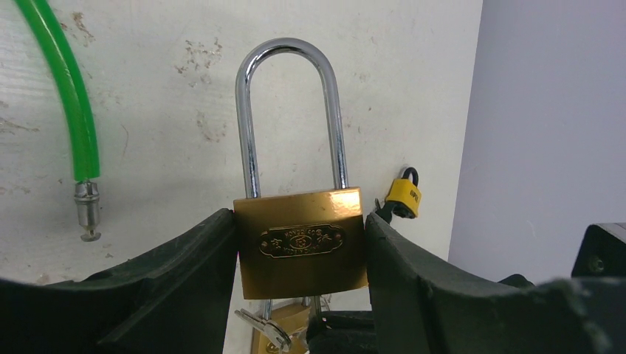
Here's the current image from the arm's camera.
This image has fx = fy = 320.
From the image, the width of the padlock at pixel 300,228 is estimated at 4.9 centimeters.
Taking depth into account, the padlock at pixel 300,228 and the key at pixel 266,326 are 7.3 centimeters apart.
Checking the padlock at pixel 300,228 against the key, the farther from the camera turns out to be the key.
The true length of the padlock at pixel 300,228, not its pixel size, is 11.4 centimeters.
